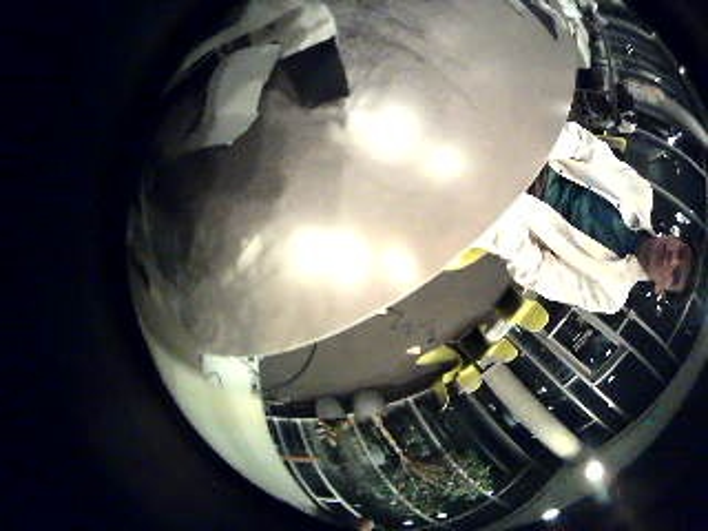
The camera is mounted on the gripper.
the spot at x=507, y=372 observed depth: 2.415 m
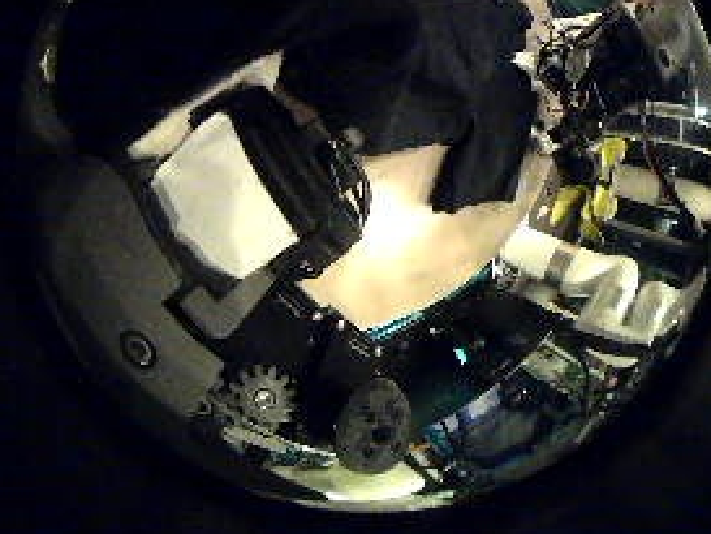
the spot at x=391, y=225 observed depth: 0.197 m
